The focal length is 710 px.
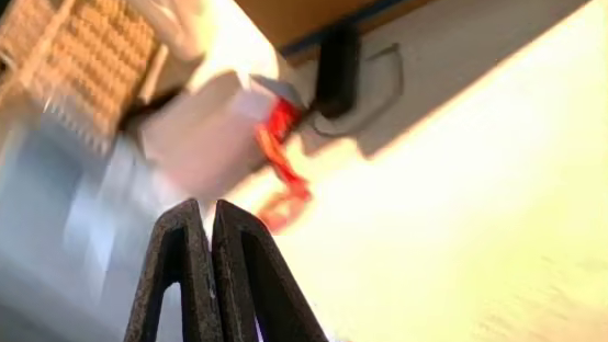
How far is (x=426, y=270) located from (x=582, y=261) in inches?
3.94

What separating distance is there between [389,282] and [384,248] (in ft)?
0.105

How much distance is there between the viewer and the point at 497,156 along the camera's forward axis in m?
0.562

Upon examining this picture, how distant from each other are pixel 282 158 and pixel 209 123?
0.287 feet

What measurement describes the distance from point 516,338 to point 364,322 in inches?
4.26

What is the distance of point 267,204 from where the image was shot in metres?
0.673

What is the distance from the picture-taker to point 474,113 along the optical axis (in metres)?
0.601

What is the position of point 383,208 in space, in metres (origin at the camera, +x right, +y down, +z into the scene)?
(0.059, 0.031, 0.592)

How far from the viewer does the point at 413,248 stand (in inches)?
21.58

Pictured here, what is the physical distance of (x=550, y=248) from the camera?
1.597ft

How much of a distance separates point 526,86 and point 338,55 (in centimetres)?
19.8

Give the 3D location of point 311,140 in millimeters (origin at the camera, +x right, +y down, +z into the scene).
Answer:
(3, -28, 699)

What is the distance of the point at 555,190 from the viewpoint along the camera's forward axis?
0.513m

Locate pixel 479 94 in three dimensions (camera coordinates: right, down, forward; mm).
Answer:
(131, -58, 610)

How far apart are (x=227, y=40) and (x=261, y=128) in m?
0.277

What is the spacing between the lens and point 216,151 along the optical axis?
27.28 inches

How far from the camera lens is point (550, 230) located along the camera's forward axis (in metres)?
0.496

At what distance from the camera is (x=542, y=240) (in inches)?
19.44
